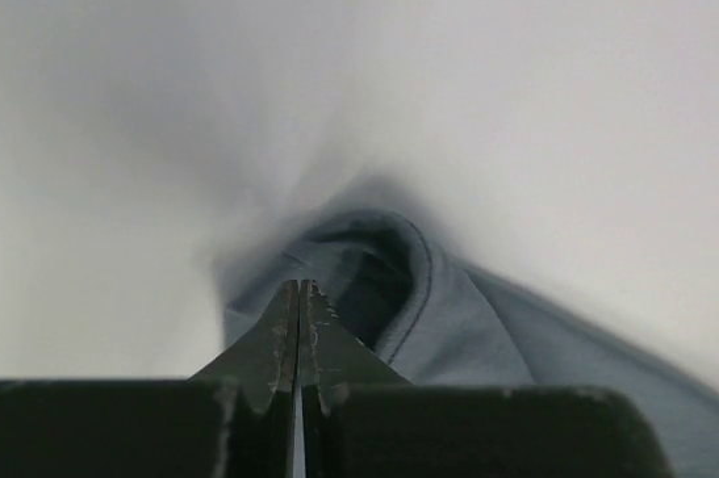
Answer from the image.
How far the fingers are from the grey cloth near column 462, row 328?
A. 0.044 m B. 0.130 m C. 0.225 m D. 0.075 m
D. 0.075 m
